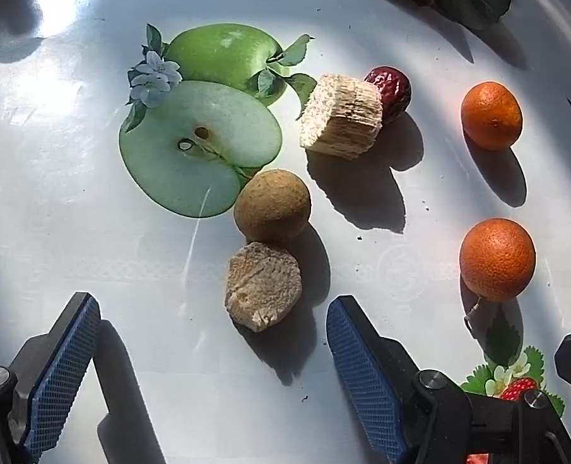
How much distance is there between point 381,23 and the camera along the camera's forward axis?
0.586 ft

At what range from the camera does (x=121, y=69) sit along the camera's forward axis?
140mm

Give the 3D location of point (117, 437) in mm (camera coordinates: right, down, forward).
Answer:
(-52, 69, 107)

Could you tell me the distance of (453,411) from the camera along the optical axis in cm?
7.1

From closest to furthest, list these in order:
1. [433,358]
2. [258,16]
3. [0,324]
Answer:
[0,324], [433,358], [258,16]

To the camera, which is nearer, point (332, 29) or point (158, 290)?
point (158, 290)

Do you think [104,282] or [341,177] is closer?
[104,282]

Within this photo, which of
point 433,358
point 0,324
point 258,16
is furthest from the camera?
point 258,16

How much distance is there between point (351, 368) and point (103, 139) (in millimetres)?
116

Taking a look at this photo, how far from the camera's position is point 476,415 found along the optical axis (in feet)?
0.24

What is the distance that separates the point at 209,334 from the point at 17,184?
9.0 centimetres

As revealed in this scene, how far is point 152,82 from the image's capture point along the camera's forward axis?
142 millimetres

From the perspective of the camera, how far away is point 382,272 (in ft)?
0.47

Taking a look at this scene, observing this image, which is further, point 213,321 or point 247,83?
point 247,83

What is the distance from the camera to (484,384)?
141 millimetres

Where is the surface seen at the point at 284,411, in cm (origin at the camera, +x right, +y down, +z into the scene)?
(0.2, 6.1, 12.2)

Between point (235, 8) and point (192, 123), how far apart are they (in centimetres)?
6.9

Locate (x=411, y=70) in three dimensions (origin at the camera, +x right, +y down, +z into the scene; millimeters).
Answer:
(65, -77, 173)

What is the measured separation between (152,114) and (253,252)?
2.71 inches

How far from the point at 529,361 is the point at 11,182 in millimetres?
234

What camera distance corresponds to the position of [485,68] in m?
0.19

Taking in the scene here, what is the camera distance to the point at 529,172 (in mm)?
176

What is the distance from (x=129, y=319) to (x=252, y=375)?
45 mm
